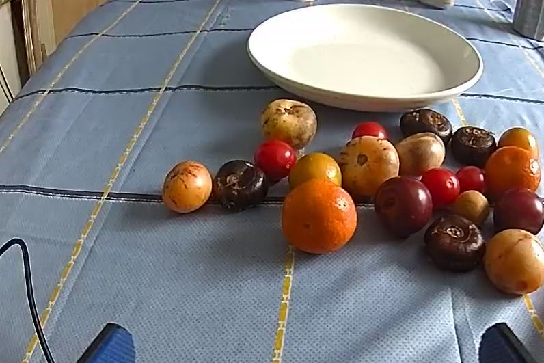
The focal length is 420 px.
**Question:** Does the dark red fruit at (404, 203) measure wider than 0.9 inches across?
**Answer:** Yep.

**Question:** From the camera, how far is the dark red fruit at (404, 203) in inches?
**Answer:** 10.6

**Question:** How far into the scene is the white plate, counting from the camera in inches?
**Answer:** 18.2

